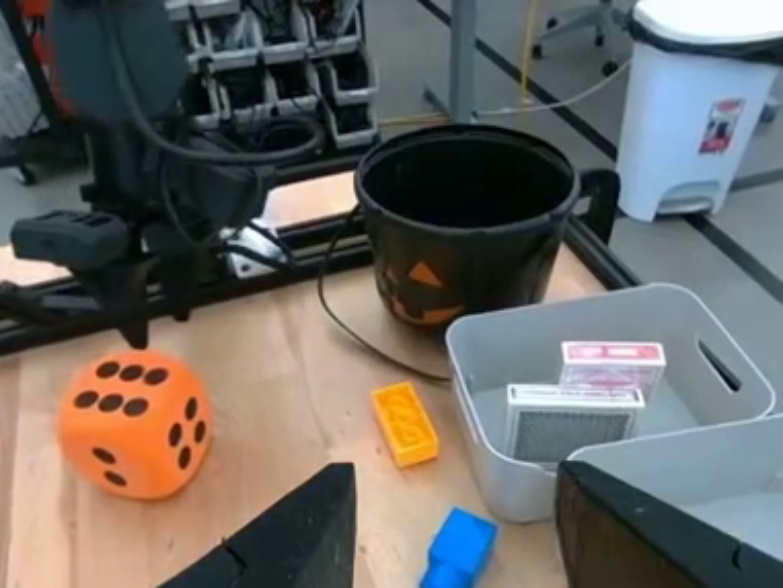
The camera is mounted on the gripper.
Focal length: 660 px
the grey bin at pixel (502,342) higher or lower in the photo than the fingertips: higher
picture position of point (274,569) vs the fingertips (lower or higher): lower
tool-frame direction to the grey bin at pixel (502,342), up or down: down
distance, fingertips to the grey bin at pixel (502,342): 40 centimeters
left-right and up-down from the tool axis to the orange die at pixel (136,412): 18 centimeters to the left; 12 centimeters down
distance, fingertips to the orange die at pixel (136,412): 37 centimeters
